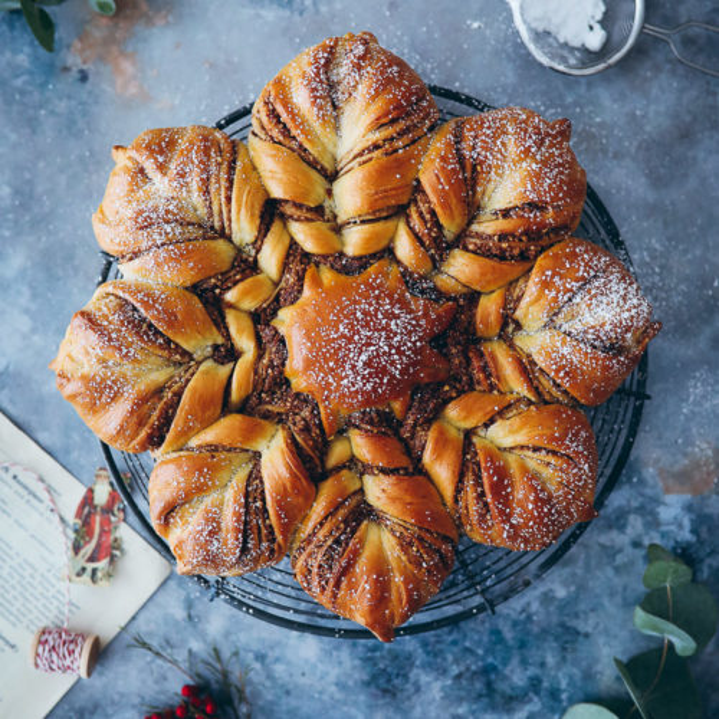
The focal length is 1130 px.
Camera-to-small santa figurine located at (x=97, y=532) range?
75.0 centimetres
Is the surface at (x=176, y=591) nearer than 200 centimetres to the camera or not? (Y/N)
Y
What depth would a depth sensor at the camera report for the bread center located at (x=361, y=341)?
61.4 centimetres
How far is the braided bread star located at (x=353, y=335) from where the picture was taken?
61.4 centimetres
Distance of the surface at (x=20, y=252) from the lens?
75.1 centimetres
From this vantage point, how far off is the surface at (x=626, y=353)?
62.2 centimetres
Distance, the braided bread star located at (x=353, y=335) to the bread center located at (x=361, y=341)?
0.6 centimetres
